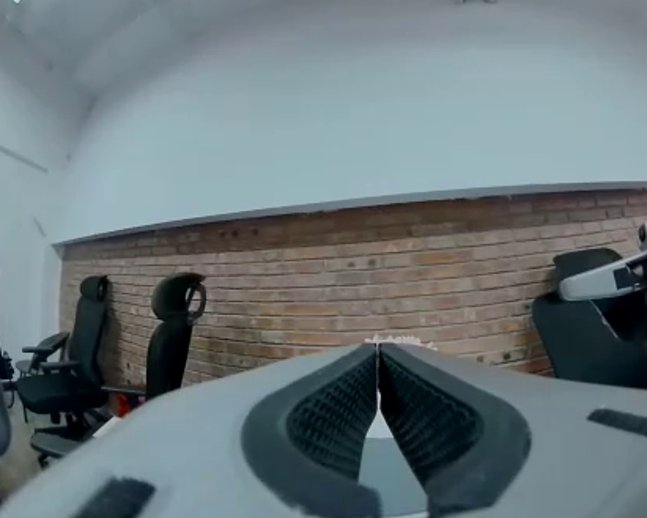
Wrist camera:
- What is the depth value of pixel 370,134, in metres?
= 0.864
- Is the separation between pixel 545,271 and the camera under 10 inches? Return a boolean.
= False
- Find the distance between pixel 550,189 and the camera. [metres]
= 0.643
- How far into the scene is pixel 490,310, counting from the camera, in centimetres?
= 76.7
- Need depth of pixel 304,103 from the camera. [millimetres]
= 991
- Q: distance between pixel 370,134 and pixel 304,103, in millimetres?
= 390
